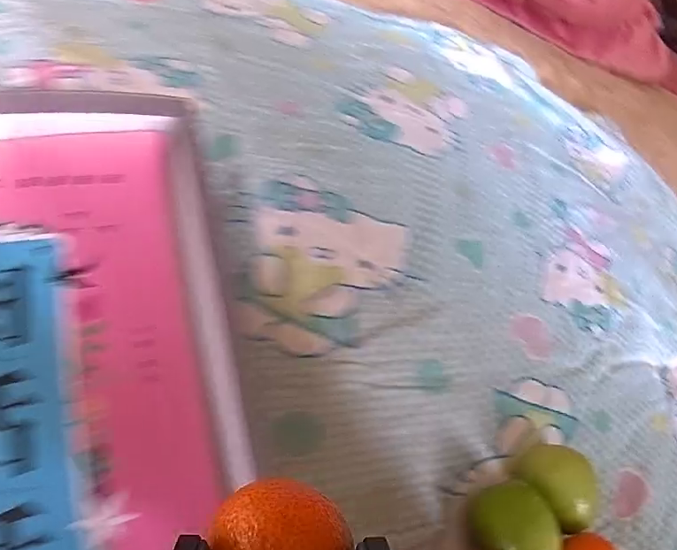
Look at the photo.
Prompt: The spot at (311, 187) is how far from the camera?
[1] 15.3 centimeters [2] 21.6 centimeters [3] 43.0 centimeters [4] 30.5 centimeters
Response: 4

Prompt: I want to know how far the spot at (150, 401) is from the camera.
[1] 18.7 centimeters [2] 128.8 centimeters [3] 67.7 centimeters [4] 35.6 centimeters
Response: 1

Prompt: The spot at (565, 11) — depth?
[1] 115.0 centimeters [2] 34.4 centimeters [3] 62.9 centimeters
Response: 3

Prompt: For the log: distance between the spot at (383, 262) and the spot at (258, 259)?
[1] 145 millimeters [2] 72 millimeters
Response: 2

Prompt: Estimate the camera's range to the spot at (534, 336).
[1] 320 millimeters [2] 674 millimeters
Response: 1

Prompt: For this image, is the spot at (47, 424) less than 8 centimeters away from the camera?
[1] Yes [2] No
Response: 2

